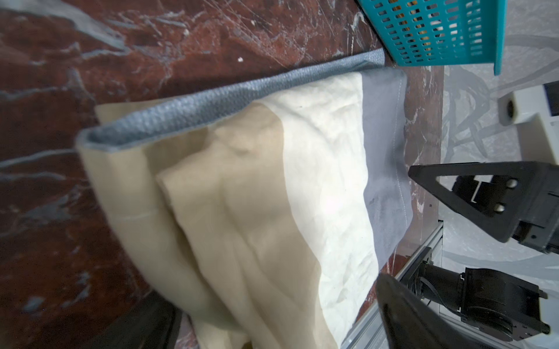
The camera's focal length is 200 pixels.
Query: Left or right of the claw is the teal basket at (429, 32)?
a: left
b: right
Result: b
Query: From the fingertips, how far forward (along the gripper axis) is the teal basket at (429, 32)?
a: 10 centimetres
b: 5 centimetres
c: 18 centimetres
Result: c
